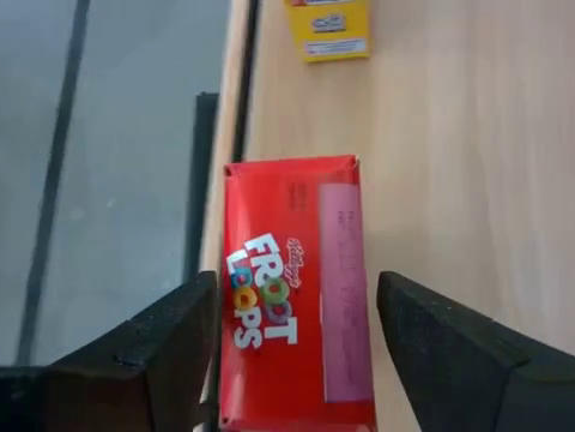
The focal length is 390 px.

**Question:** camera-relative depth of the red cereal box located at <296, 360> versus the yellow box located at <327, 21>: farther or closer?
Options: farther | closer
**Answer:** closer

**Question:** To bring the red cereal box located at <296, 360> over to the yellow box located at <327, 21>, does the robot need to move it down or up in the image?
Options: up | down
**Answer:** up

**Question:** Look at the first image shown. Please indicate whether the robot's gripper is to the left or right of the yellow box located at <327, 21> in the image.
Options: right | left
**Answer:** left

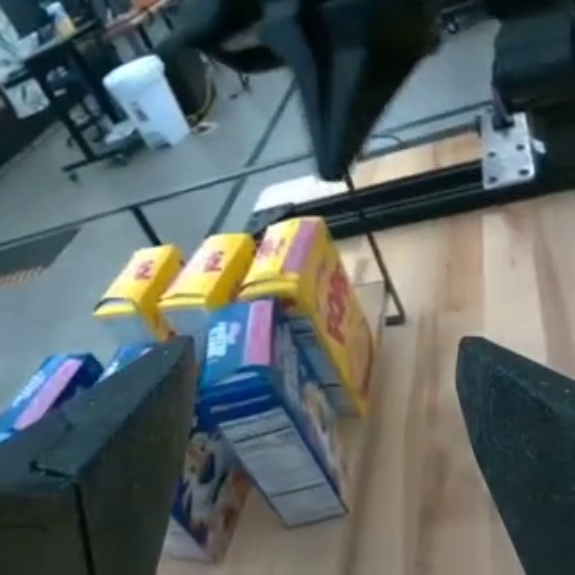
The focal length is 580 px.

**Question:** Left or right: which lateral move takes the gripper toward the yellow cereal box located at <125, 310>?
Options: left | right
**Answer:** left

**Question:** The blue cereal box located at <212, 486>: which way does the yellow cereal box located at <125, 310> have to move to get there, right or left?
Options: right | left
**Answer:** right

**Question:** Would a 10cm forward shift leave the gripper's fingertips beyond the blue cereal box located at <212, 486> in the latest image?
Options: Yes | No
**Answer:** No

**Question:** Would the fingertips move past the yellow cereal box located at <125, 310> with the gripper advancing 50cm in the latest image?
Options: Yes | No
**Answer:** Yes

